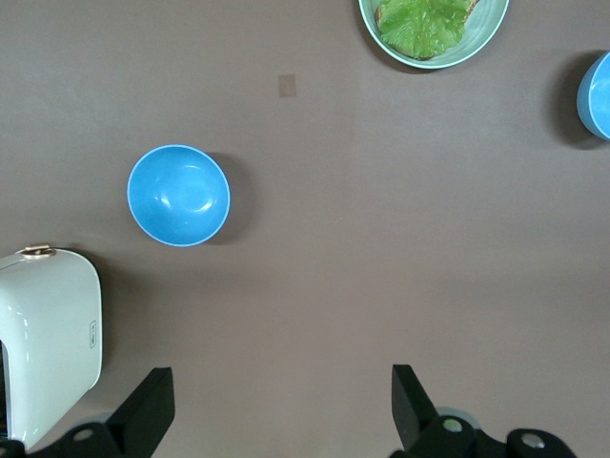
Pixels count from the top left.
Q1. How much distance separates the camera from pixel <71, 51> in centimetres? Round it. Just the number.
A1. 50

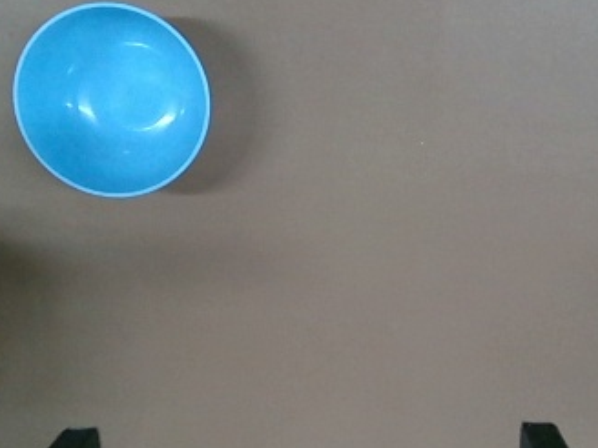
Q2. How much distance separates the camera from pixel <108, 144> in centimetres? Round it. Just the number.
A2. 54

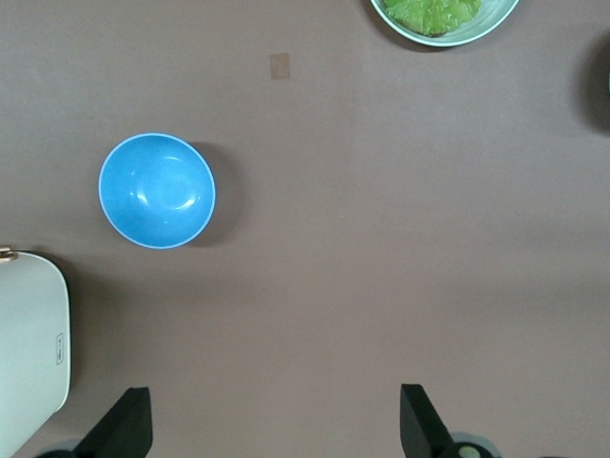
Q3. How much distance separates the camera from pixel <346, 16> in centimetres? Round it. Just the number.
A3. 51

